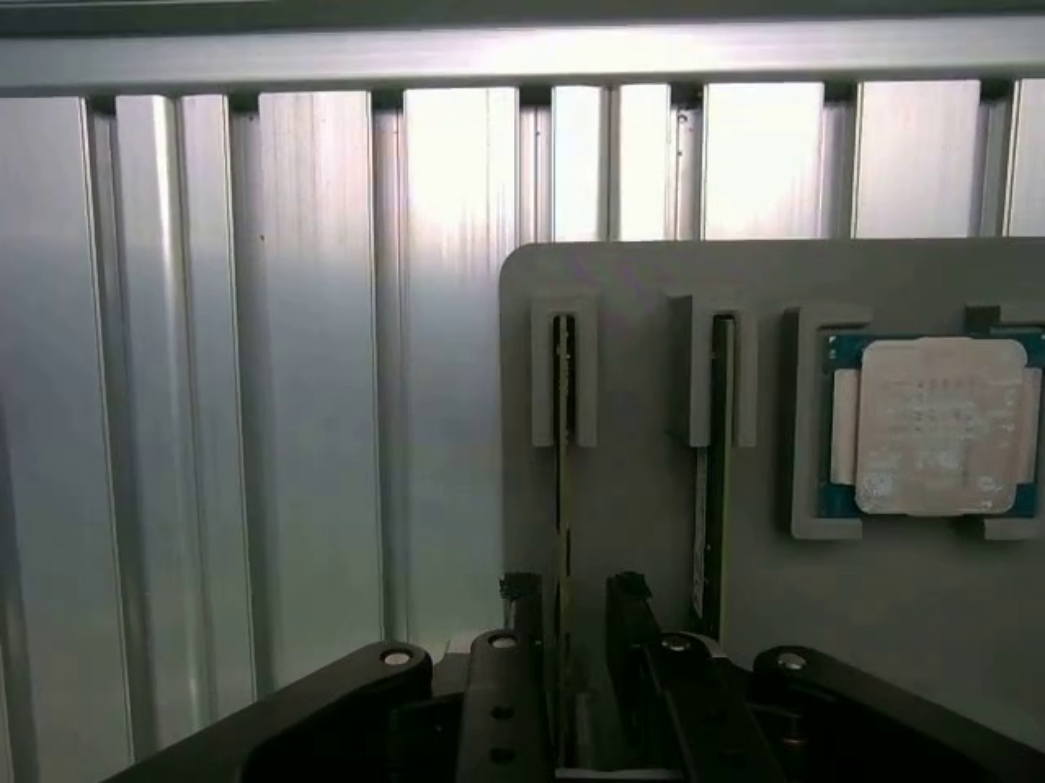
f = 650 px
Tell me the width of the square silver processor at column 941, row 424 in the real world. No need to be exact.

About 4 cm

